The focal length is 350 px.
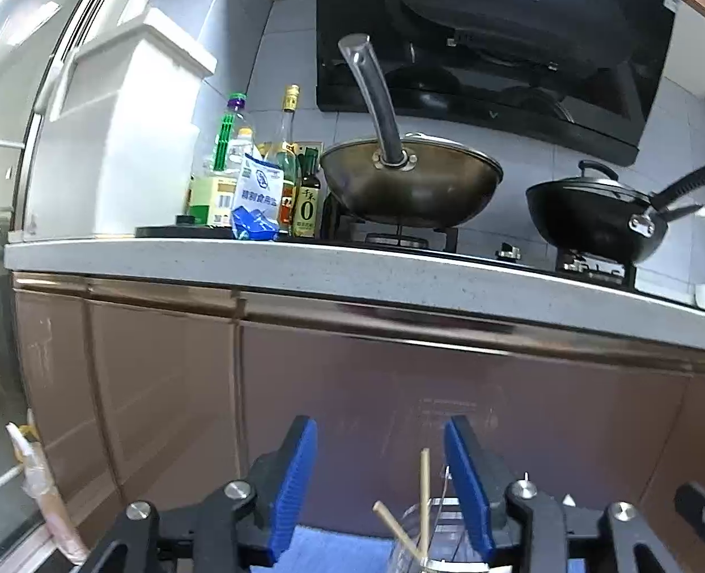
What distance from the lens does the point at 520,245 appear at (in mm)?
828

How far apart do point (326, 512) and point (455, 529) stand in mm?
167

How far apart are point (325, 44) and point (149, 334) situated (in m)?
0.732

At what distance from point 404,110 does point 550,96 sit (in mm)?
374

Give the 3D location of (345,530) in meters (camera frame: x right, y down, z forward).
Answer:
(-0.015, 0.299, 0.353)

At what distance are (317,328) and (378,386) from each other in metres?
0.081

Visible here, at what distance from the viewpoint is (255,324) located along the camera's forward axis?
1.111ft

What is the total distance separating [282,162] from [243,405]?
0.473 meters

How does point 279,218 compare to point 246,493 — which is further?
point 279,218

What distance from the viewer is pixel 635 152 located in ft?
2.198

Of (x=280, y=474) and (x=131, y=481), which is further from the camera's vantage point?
(x=131, y=481)

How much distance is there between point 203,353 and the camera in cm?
35.2

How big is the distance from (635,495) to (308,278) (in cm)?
51.7

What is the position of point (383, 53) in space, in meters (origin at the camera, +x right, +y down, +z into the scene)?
(0.060, -0.558, 0.692)

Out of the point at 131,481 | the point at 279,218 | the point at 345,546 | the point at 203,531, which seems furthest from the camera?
the point at 279,218

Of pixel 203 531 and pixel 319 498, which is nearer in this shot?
pixel 203 531

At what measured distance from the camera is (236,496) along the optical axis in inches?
2.76

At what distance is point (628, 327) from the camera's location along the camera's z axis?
275 mm

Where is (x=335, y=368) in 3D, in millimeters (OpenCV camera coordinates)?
(-17, 79, 331)

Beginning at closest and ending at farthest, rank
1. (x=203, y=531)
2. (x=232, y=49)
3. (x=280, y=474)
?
(x=203, y=531), (x=280, y=474), (x=232, y=49)

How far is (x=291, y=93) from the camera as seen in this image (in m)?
0.641

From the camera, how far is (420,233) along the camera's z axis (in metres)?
0.641

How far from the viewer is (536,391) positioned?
30.4cm
